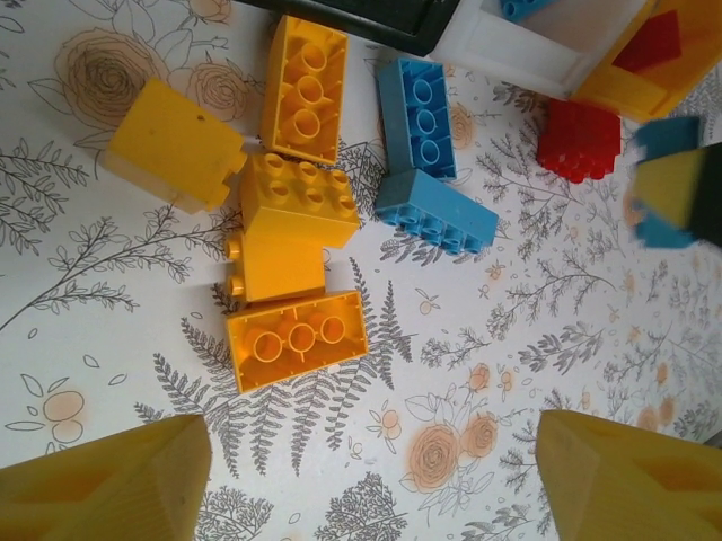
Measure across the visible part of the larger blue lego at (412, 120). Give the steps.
True size ≈ 3.6 cm
Opposite edges: (384, 124), (448, 116)
Size in pixels = √((448 - 384)² + (124 - 116)²) = 64 px
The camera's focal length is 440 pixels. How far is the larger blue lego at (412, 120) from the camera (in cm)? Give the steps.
Distance = focal length × true size / size in pixels = 440 × 3.6 / 64 = 24.8 cm
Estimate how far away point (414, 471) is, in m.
0.256
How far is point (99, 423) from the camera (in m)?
0.172
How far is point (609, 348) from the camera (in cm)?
37.0
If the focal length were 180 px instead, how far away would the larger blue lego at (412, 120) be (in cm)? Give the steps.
Distance = focal length × true size / size in pixels = 180 × 3.6 / 64 = 10.1 cm
